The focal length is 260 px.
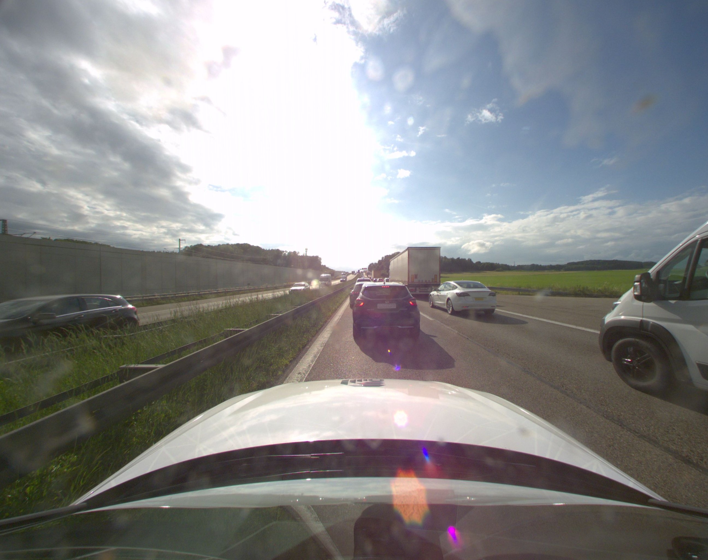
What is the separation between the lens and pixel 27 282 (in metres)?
19.6

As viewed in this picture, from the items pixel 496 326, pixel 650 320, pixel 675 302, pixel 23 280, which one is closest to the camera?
pixel 675 302

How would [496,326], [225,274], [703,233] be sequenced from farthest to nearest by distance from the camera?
[225,274]
[496,326]
[703,233]

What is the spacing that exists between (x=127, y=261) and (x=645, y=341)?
37.6 metres

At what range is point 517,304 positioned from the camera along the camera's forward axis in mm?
14622

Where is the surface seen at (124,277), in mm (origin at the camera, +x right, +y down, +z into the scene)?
(-24441, -44, 27608)

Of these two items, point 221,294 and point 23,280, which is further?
point 221,294

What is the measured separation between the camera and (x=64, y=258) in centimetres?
2209

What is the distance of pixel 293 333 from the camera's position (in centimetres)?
630

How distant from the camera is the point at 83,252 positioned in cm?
2364

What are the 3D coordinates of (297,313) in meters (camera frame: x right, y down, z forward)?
(-1.86, 1.05, 8.08)

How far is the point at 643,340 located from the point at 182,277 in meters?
43.2

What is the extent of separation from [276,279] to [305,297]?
68325mm

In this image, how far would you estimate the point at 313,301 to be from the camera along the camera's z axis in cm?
1050

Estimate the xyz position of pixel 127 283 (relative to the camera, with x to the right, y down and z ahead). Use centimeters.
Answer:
(-2448, 53, 2803)

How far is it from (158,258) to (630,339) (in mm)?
40435

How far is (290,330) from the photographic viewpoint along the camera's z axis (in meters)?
6.03

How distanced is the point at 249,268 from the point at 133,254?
29.4 metres

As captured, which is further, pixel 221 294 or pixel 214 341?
pixel 221 294

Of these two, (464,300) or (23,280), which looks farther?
(23,280)

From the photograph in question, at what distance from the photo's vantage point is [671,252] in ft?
10.6

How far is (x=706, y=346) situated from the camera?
2.83 metres

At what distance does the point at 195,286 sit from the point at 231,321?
4095 cm
